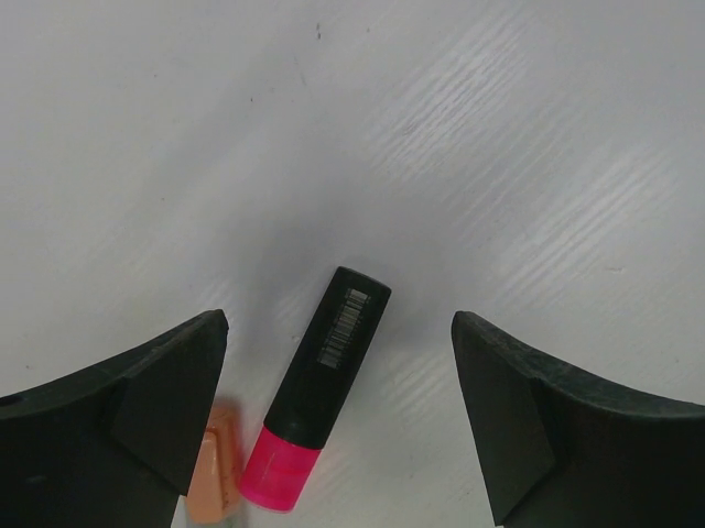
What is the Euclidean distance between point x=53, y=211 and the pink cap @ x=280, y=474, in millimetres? 137
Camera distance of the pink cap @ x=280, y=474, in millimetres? 173
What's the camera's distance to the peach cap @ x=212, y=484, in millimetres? 173
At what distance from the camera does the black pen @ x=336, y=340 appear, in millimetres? 167
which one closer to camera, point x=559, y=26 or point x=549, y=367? point x=549, y=367
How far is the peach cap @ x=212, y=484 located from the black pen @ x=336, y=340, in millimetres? 79
